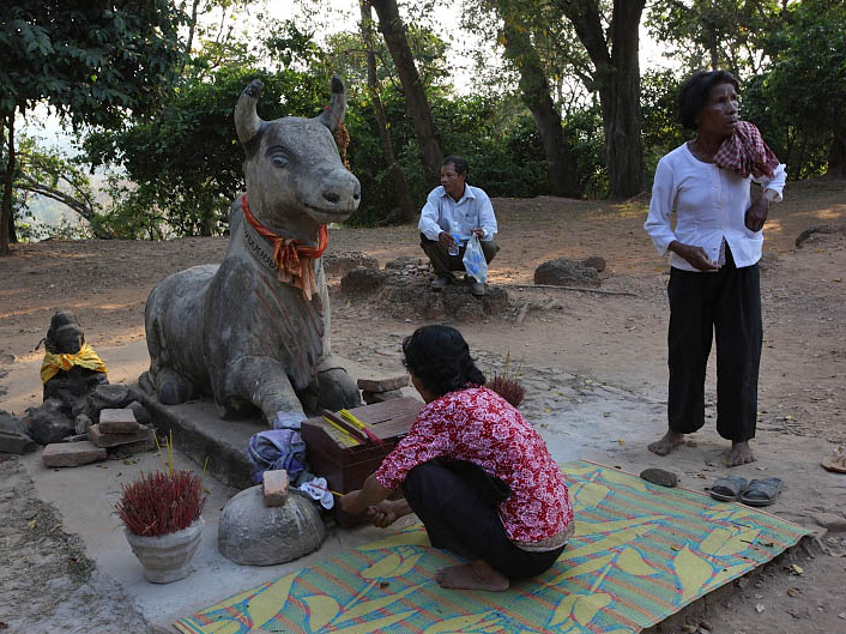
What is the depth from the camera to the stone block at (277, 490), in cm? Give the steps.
Edge pixels: (275, 470), (275, 507)
Physical size across the line of sight ≈ 15.8 cm
Size in the image = 507 - 470 = 37 px
Focal length ≈ 760 px
Distance from the camera = focal length * physical size / size in the image = 760 * 15.8 / 37 = 324.5 cm
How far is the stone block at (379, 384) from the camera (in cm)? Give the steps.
Edge pixels: (357, 385), (409, 381)
Physical size across the line of sight ≈ 31.0 cm
Size in the image = sqrt((409 - 357)^2 + (385 - 381)^2) = 52 px
Distance from the camera = focal length * physical size / size in the image = 760 * 31.0 / 52 = 453.1 cm
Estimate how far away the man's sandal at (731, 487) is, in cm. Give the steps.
Edge pixels: (709, 487), (746, 490)
Physical size across the line of sight ≈ 17.5 cm
Size in the image = sqrt((746 - 709)^2 + (490 - 487)^2) = 37 px
Distance from the camera = focal length * physical size / size in the image = 760 * 17.5 / 37 = 359.5 cm
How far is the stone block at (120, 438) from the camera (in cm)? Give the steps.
Edge pixels: (87, 435), (152, 438)
Physical size across the line of sight ≈ 38.4 cm
Size in the image = sqrt((152 - 87)^2 + (438 - 435)^2) = 65 px
Distance from the camera = focal length * physical size / size in the image = 760 * 38.4 / 65 = 449.0 cm
